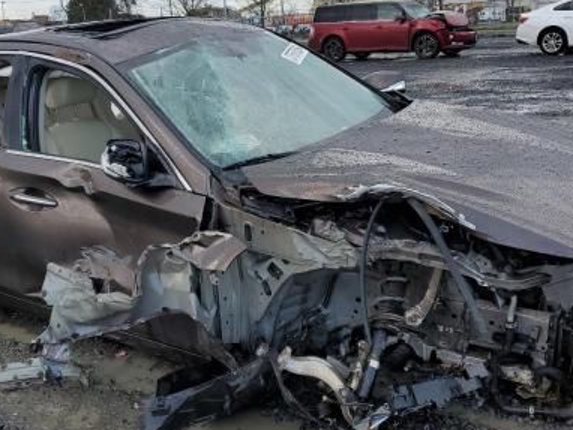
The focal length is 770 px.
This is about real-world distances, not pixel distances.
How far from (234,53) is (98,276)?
1.40 m

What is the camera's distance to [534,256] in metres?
2.70

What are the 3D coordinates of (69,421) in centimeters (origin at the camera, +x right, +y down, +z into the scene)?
(-96, 91, 335)

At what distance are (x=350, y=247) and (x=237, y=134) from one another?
2.97 feet

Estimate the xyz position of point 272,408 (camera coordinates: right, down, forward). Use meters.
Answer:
(-0.06, 0.85, 3.34)

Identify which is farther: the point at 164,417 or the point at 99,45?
the point at 99,45

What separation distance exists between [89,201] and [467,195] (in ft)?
5.31

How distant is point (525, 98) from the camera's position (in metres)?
12.3

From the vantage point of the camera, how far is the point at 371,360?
293 cm

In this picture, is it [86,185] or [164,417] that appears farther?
[86,185]

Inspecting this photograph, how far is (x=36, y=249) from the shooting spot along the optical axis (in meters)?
3.58

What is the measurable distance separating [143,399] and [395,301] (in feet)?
4.23

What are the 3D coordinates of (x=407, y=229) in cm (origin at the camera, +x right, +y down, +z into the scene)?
(45, 6, 284)

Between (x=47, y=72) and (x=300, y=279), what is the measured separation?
1.68 metres

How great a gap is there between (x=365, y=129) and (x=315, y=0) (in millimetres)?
61578

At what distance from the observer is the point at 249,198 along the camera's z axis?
2.99 metres

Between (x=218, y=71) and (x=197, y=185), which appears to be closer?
(x=197, y=185)

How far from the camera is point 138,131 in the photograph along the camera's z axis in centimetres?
332

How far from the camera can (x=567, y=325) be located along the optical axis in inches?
111

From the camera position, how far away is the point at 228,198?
3.03 metres

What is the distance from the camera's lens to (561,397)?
303 cm
